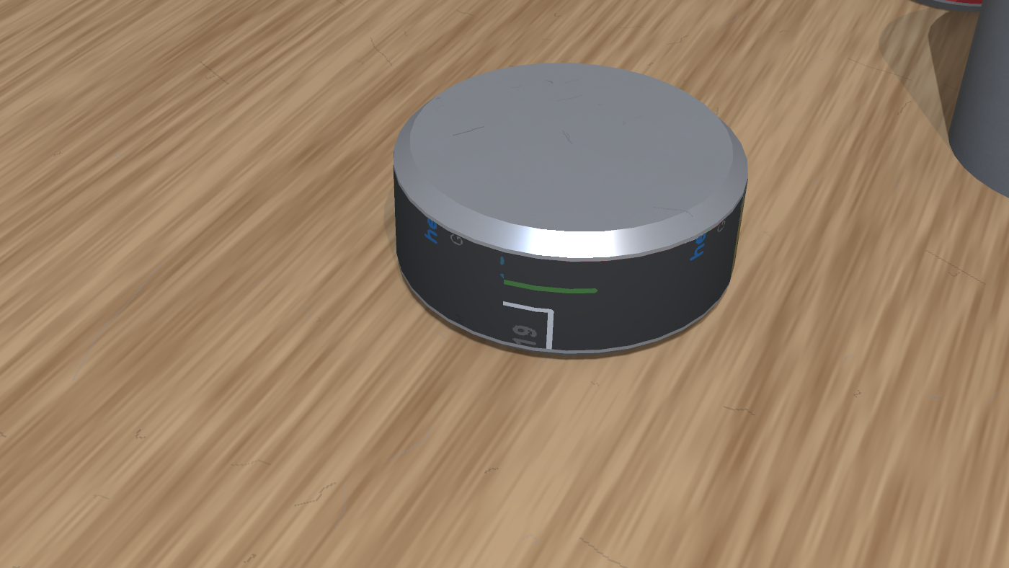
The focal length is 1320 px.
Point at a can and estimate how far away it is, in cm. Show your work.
Location: (568, 207)
Opposite edges: (395, 209), (742, 209)
Apparent size = 742 - 395 = 347 px
Actual size: about 8.1 cm
Distance from the camera = focal length * actual size / apparent size = 1320 * 8.1 / 347 = 30.8 cm
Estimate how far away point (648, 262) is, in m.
0.287
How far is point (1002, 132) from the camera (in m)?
0.356
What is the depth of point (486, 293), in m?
0.295
